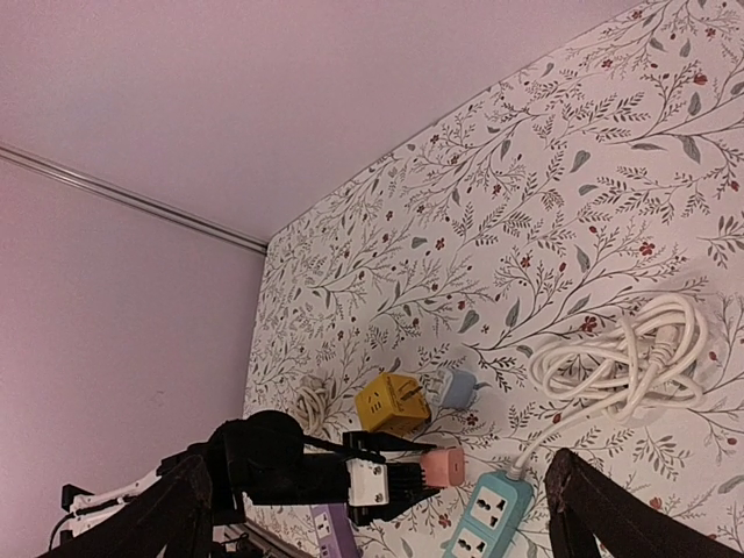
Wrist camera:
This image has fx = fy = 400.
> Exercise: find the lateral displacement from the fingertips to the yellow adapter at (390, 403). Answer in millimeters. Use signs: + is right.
+18
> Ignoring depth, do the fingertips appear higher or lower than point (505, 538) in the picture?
higher
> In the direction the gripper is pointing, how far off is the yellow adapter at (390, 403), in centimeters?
26.9
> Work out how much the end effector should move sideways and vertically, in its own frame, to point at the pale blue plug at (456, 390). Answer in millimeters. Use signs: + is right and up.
[+88, -194]
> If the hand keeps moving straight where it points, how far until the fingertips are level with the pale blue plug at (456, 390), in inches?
10.1
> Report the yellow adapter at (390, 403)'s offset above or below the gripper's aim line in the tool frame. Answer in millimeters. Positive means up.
-223
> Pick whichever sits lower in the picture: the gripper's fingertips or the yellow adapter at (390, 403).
the gripper's fingertips
